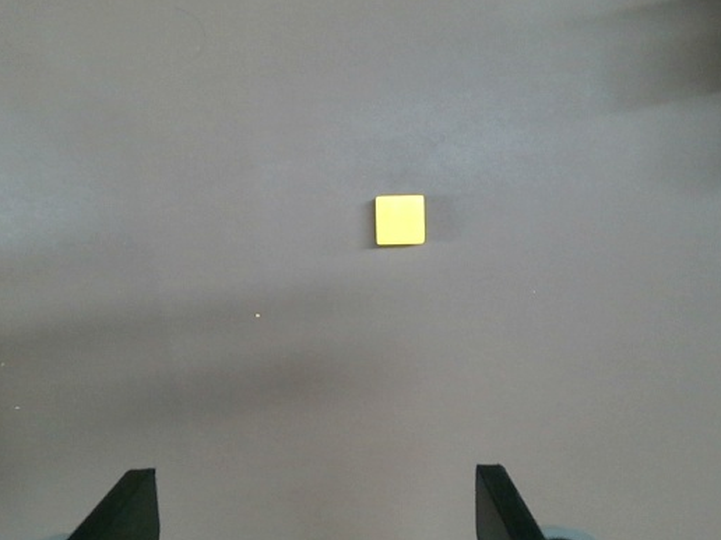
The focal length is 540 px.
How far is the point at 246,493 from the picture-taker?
2.106 feet

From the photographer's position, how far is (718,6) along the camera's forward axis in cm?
56.4

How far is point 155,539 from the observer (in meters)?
0.151

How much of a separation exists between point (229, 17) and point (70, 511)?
2.011 feet

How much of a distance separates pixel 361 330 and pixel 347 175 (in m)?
0.174

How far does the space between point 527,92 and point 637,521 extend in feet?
1.684

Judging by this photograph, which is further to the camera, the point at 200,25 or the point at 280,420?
the point at 280,420

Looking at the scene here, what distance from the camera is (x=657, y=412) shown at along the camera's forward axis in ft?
2.028

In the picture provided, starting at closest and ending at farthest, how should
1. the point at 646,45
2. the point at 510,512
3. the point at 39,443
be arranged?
1. the point at 510,512
2. the point at 646,45
3. the point at 39,443

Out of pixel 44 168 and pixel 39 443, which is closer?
pixel 44 168

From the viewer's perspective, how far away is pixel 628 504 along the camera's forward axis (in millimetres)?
632

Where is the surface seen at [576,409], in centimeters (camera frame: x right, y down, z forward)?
(24.8, 16.1, 62.0)

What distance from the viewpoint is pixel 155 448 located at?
0.638 m

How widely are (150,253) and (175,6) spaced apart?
268 millimetres

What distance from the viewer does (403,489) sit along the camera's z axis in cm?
63.7

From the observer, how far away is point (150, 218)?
60.4 centimetres

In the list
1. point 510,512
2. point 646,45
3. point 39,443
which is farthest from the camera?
point 39,443

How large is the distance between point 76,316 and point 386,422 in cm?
38.1

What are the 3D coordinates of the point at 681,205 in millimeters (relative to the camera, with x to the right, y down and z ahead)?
(348, -70, 589)

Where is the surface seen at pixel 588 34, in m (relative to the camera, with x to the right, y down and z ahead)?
(0.239, -0.247, 0.570)

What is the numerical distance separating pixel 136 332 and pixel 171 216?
0.142m

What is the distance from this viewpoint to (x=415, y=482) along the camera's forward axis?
0.636m

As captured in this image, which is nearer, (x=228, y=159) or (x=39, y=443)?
(x=228, y=159)
